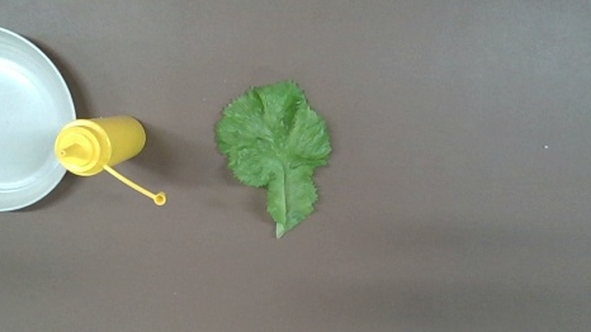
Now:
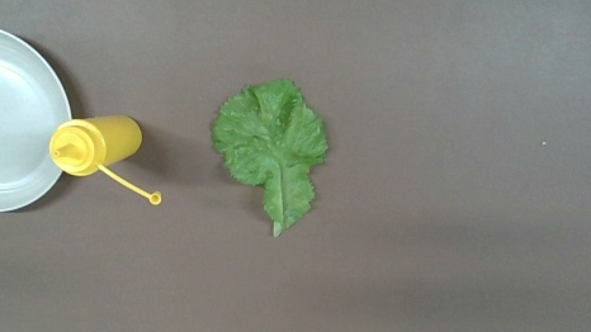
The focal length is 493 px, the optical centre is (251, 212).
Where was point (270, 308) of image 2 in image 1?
[272, 309]
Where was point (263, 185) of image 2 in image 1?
[266, 187]
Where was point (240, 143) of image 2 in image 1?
[243, 145]
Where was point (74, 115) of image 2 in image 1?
[78, 116]
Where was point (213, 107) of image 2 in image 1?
[217, 108]
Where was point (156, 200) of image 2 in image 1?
[160, 201]
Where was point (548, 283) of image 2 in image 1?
[549, 286]
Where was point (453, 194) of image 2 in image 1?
[455, 197]
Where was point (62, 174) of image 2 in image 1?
[66, 173]
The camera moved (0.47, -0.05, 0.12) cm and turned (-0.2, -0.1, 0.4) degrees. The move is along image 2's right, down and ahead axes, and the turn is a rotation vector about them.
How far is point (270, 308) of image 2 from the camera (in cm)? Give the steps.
Same point in image 1: (272, 309)
Lens distortion: small
Corrected for the turn = (272, 309) rotated by (0.2, 0.1, -0.4) degrees = (274, 307)
Shift in x = 274 − 270 = 4 px, too small to triangulate
Depth by eye ≈ 59.3 cm
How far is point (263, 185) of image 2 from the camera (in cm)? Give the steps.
Same point in image 1: (266, 187)
Lens distortion: small
Corrected for the turn = (266, 187) rotated by (0.2, 0.1, -0.4) degrees = (267, 185)
Shift in x = 267 − 263 = 4 px, too small to triangulate
Depth by eye ≈ 55.6 cm
